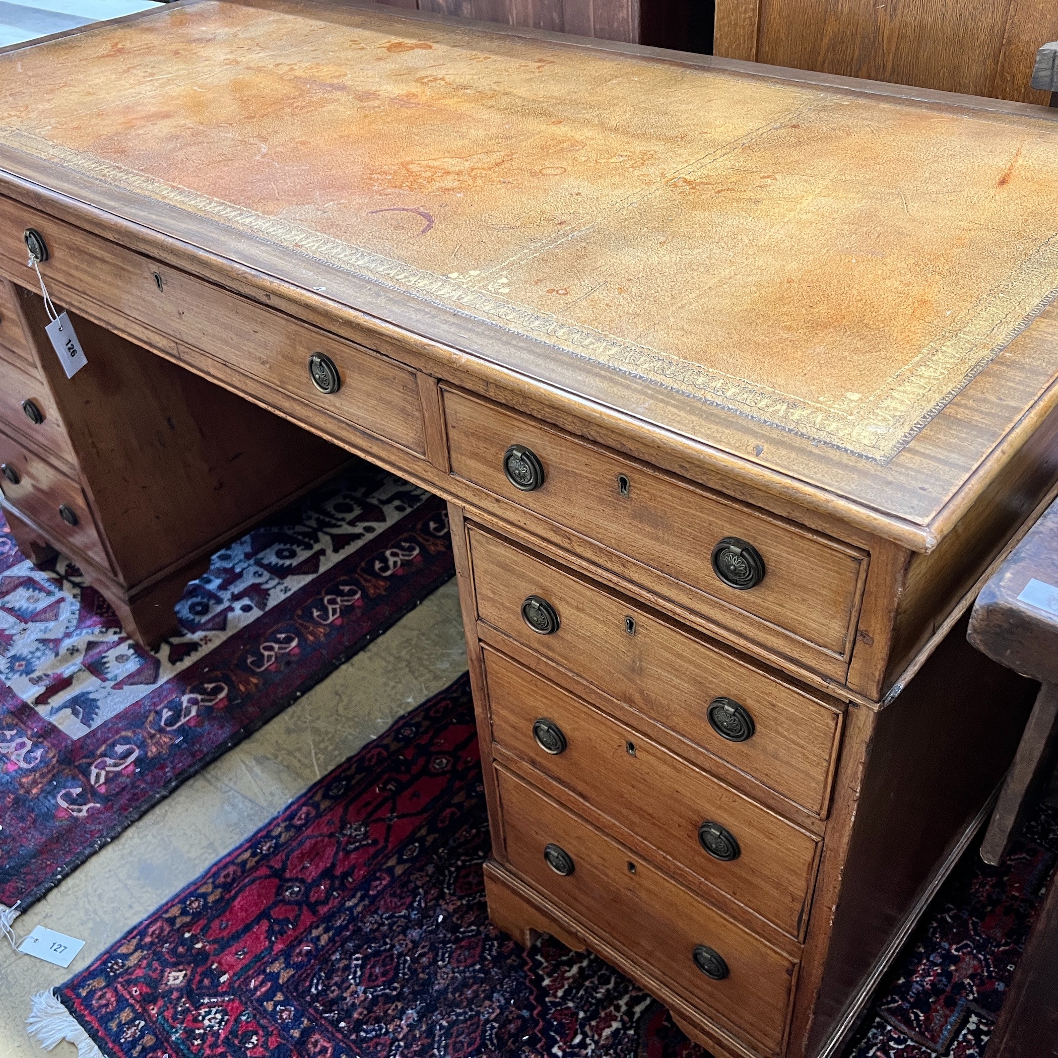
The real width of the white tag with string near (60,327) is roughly 0.04 m.
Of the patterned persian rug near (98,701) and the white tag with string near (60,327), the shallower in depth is the white tag with string.
